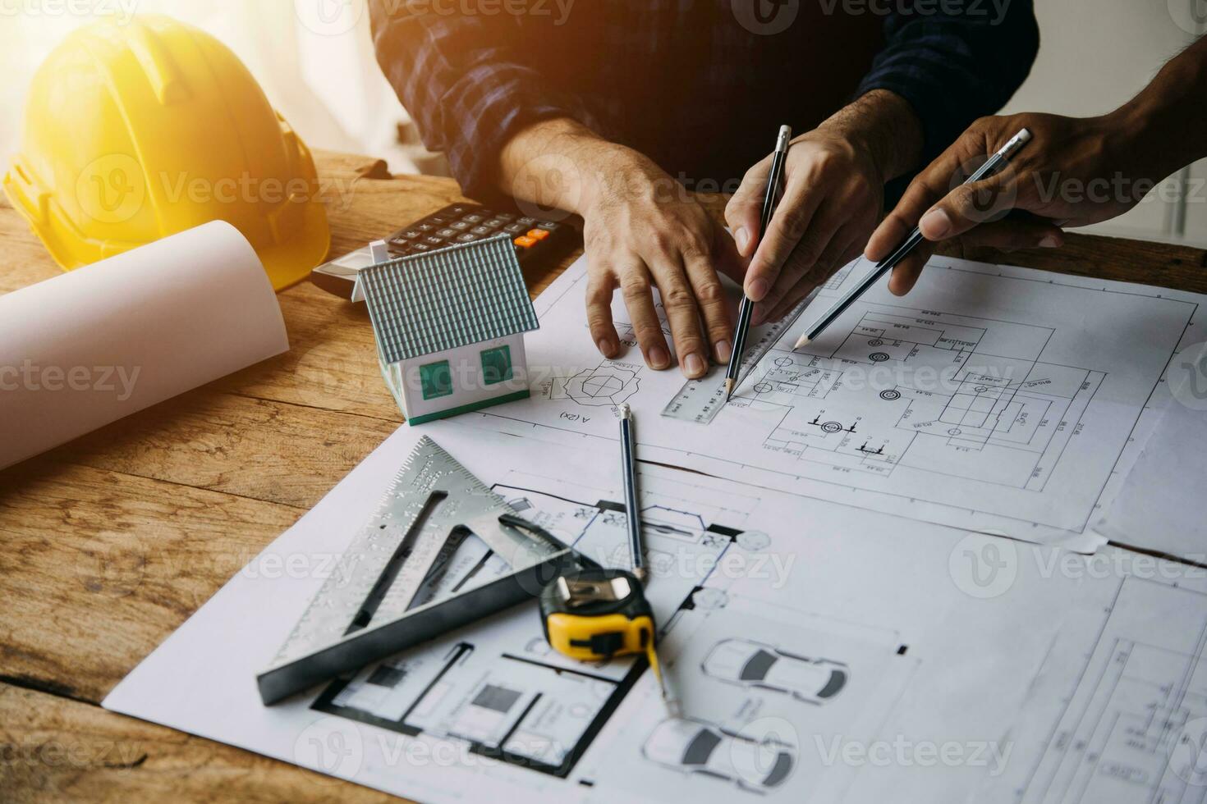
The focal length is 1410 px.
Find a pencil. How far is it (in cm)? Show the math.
Location: (762, 231)
Opposite edges: (726, 400), (786, 125)
Span in the image = sqrt((786 - 726)^2 + (400 - 125)^2) = 281 px
Actual span ≈ 17.4 cm
Depth = focal length * actual span / span in the image = 1410 * 17.4 / 281 = 87.3 cm
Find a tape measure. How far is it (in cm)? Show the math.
Location: (600, 617)
Opposite edges: (543, 590), (654, 645)
Span in the image = sqrt((654 - 543)^2 + (645 - 590)^2) = 124 px
Actual span ≈ 5.5 cm
Depth = focal length * actual span / span in the image = 1410 * 5.5 / 124 = 62.5 cm
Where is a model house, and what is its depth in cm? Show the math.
Location: (452, 326)
Opposite edges: (444, 416), (461, 244)
Span in the image = sqrt((461 - 444)^2 + (416 - 244)^2) = 173 px
Actual span ≈ 9.4 cm
Depth = focal length * actual span / span in the image = 1410 * 9.4 / 173 = 76.6 cm
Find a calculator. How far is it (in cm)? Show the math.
Location: (452, 233)
Opposite edges: (310, 274), (566, 223)
Span in the image = sqrt((566 - 310)^2 + (274 - 223)^2) = 261 px
Actual span ≈ 17.6 cm
Depth = focal length * actual span / span in the image = 1410 * 17.6 / 261 = 95.1 cm
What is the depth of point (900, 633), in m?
0.628
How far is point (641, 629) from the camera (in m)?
0.618
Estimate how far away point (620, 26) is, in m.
1.130
